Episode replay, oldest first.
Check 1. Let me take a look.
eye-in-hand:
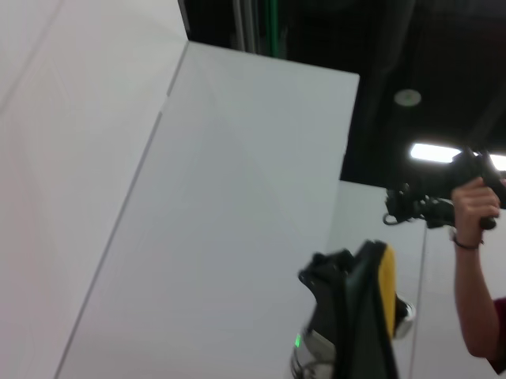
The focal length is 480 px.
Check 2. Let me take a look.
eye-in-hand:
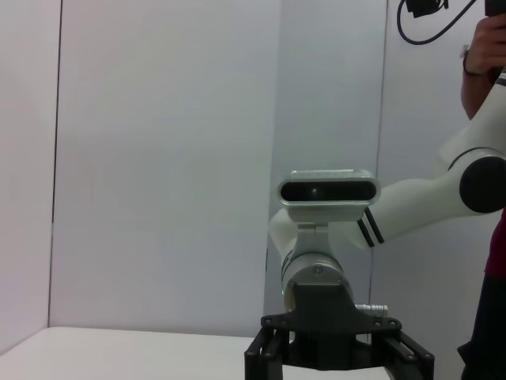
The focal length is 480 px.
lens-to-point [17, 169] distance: 72.3 cm
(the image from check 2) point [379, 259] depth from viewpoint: 139.5 cm
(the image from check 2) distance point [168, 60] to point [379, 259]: 87.1 cm
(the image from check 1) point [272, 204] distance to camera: 90.0 cm
